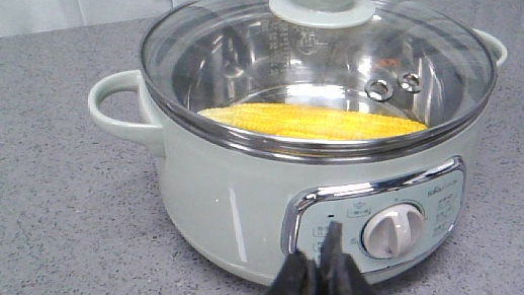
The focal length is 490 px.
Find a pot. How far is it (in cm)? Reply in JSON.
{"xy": [250, 197], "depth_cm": 28.2}
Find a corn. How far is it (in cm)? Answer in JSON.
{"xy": [275, 119], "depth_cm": 35.8}
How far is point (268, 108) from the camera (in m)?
0.366
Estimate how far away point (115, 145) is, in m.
0.475
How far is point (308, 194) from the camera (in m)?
0.270
